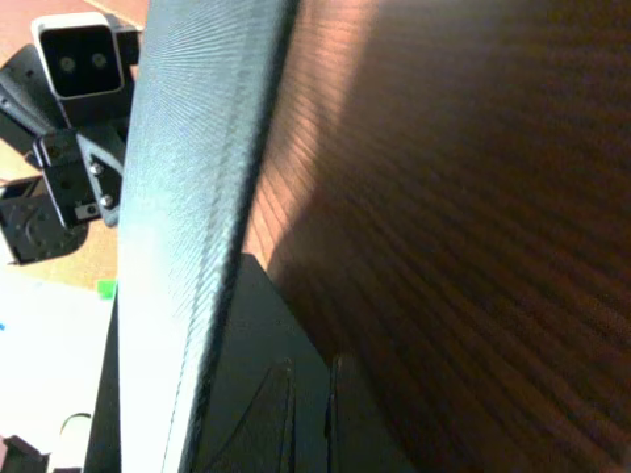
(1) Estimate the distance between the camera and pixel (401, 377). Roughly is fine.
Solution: ~153 mm
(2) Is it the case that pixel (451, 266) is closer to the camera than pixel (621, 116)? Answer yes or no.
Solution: no
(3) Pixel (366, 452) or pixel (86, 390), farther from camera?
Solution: pixel (86, 390)
